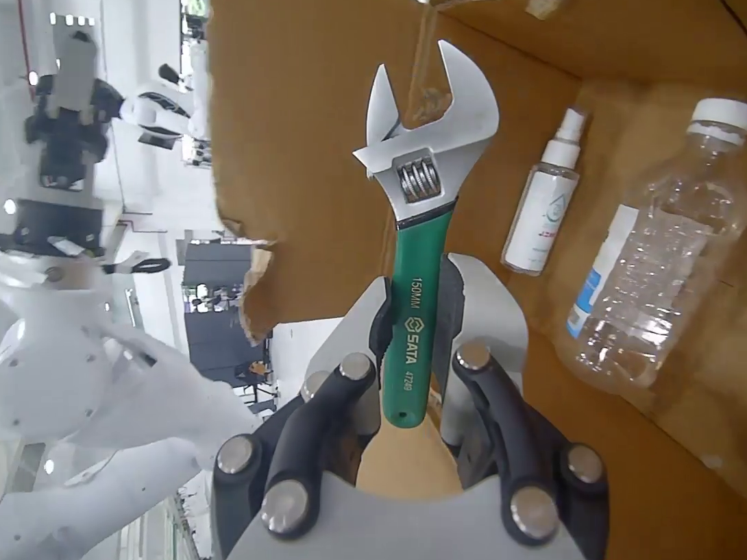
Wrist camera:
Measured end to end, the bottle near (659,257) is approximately 181 millimetres.
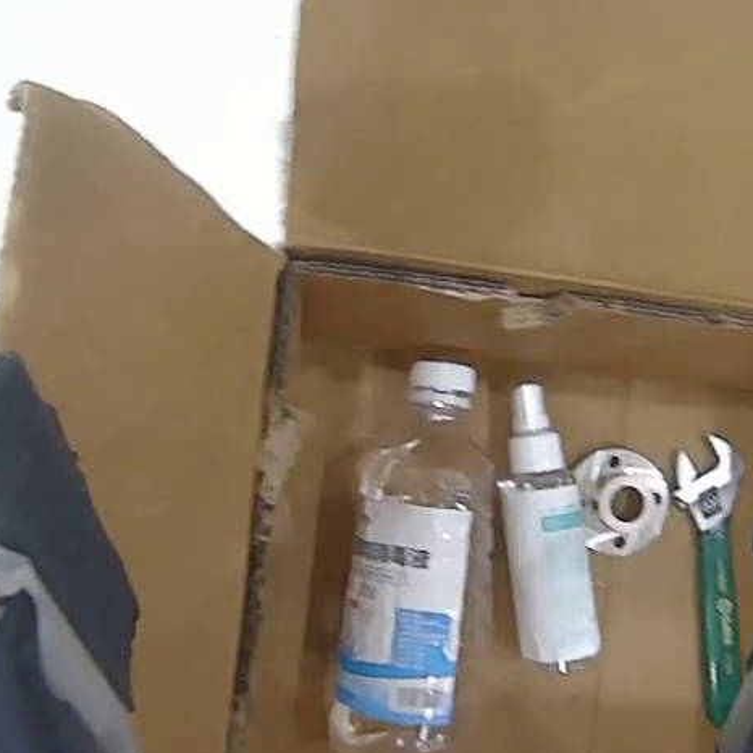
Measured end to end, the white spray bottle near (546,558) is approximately 139 millimetres.
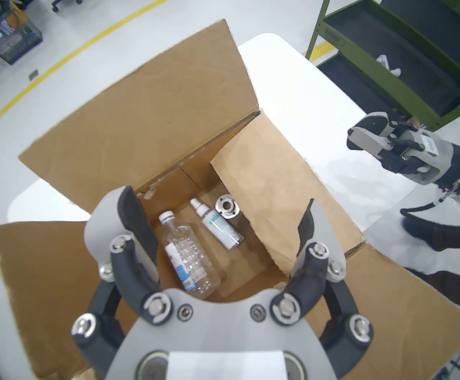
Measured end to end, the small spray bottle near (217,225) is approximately 146 millimetres.
